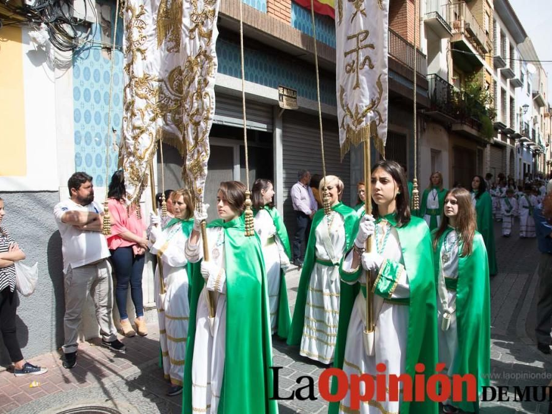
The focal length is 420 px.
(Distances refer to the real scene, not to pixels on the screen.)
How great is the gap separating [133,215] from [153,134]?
168 cm

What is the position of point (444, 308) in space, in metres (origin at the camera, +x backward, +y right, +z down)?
(-3.27, 1.34, 0.81)

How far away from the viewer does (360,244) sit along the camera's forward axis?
8.49 feet

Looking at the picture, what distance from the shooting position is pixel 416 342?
8.30 feet

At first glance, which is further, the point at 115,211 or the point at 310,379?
the point at 115,211

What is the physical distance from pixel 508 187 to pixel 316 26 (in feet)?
36.2

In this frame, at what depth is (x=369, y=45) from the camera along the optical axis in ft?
8.82

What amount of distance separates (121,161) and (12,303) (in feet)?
5.67

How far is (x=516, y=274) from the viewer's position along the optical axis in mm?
8022

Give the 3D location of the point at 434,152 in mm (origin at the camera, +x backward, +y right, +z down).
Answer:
(-15934, 6144, -2121)

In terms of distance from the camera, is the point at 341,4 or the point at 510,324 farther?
the point at 510,324

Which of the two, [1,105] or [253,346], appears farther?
[1,105]

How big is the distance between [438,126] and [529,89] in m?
27.9

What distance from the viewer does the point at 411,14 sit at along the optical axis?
13372 millimetres

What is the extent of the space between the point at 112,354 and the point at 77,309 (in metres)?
0.66

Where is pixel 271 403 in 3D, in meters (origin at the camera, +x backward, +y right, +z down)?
(-2.96, -0.03, 1.40)

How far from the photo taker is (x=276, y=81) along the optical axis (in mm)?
8519

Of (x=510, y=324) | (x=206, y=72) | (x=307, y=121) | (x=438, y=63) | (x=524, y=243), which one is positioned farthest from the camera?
(x=438, y=63)

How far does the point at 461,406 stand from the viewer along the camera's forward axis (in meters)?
3.23

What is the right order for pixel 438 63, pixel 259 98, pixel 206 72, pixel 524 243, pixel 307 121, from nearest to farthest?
pixel 206 72
pixel 259 98
pixel 307 121
pixel 524 243
pixel 438 63

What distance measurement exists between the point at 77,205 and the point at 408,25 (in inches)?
481

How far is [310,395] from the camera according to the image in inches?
135

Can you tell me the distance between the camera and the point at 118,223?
4.90m
